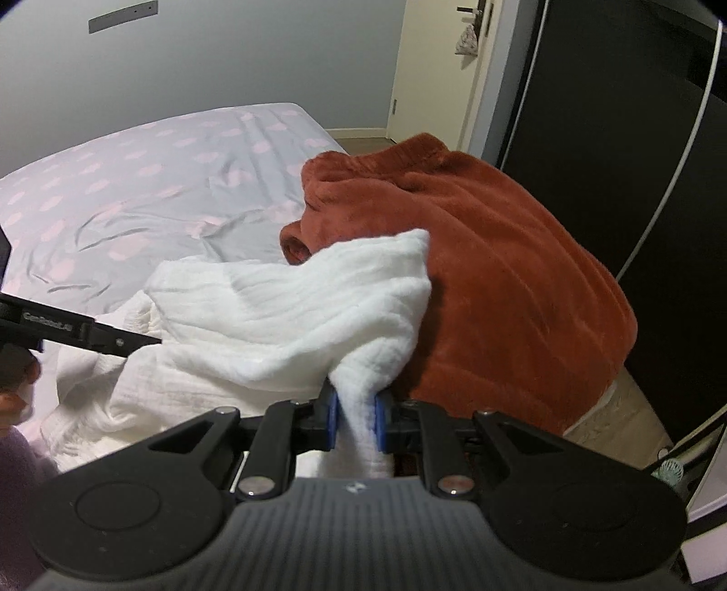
- I need to know if the spot at pixel column 212, row 220 is closer than 1 m to the camera. Return a boolean.
= True
- I need to know if the spot at pixel column 338, row 545 is closer than 0.06 m to the camera. Return a boolean.
= True
- I need to know if the spot at pixel column 346, row 165 is closer than 0.4 m to the camera. Return a boolean.
= True
- I need to know if the spot at pixel column 261, row 189 is closer than 1 m to the camera. Return a boolean.
= True
- I need to know if the spot at pixel column 301, row 55 is closer than 3 m to the camera. Return a boolean.
= True
